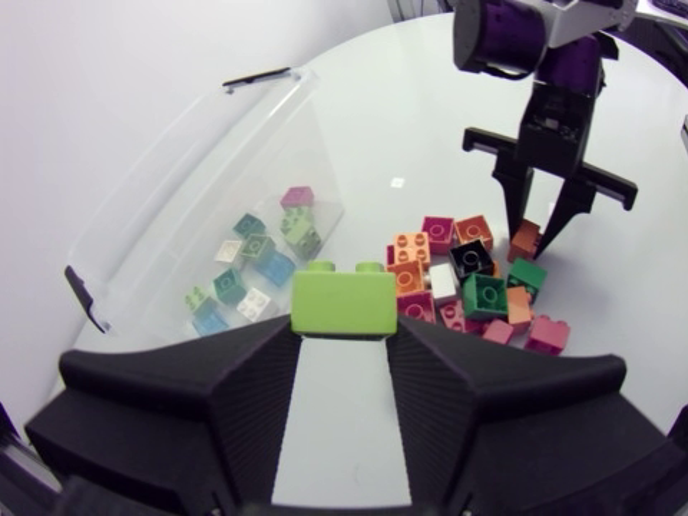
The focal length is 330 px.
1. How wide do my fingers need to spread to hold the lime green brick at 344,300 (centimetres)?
1.9 cm
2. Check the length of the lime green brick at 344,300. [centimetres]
3.0 cm
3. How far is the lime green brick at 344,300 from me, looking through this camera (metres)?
0.091 m
